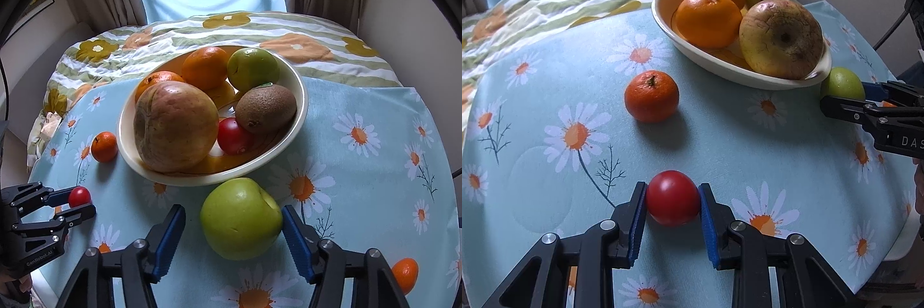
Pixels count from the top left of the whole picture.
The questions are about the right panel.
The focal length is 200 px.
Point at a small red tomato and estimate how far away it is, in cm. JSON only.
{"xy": [673, 197], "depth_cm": 10.1}
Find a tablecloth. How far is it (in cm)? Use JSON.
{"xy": [739, 150], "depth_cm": 14.3}
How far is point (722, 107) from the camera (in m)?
0.157
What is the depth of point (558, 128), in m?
0.145
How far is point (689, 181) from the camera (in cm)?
11.0
